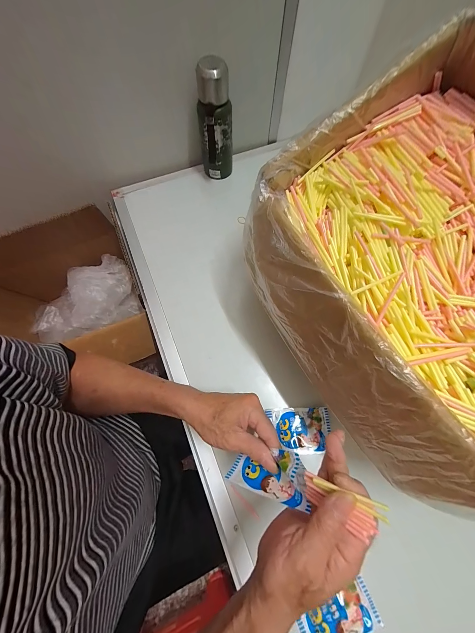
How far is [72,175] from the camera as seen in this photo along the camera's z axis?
410 mm

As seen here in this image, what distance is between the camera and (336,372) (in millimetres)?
261

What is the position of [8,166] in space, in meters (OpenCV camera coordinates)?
(-0.384, -0.251, 0.387)

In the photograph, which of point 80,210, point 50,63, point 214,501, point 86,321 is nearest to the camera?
point 50,63

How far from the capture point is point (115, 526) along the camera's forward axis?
0.24m

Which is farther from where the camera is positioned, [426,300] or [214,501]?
[214,501]

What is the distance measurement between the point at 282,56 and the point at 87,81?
558mm

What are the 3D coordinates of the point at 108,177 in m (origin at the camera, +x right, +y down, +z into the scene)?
(-0.253, -0.274, 0.454)

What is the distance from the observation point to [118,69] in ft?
0.52

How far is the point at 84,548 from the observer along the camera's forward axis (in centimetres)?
21.2

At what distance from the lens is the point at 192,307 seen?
62.2cm

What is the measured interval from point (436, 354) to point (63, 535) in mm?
368

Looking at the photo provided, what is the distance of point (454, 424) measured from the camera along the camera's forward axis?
7.23 inches

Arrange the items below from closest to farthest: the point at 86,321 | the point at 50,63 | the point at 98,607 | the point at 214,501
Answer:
the point at 50,63, the point at 98,607, the point at 214,501, the point at 86,321

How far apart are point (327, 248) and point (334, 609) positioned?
0.48 meters

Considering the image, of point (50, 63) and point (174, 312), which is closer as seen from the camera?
point (50, 63)

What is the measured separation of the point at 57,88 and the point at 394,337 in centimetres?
39.1

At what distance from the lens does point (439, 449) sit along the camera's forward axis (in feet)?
0.63

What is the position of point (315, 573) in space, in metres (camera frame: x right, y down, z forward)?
(0.062, 0.205, 0.184)

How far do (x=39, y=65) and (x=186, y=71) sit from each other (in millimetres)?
346

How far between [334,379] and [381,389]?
0.06 metres

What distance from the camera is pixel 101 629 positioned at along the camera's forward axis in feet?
0.70
